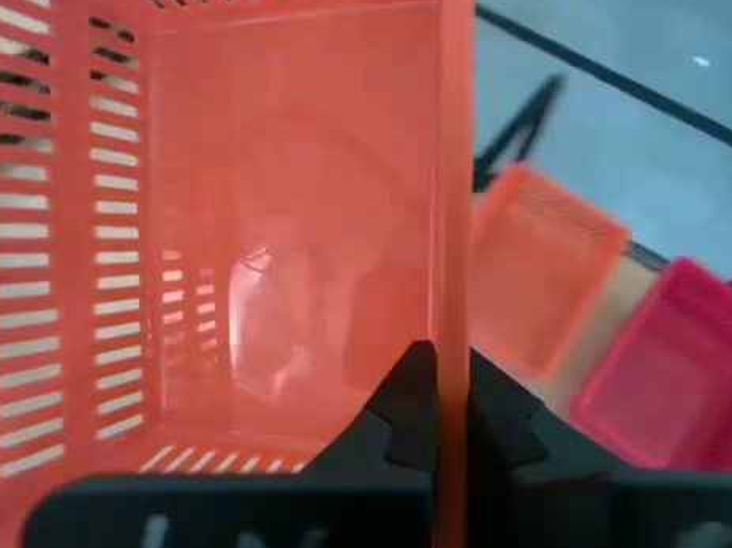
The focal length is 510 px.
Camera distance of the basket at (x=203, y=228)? 18.4 cm
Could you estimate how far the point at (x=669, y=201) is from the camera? 144.1 cm
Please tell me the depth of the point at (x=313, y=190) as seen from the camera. 17.3 cm
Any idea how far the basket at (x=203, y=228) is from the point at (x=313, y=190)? 4.3 cm
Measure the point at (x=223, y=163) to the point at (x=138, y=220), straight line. 3.7 cm
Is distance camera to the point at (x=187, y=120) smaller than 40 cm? Yes
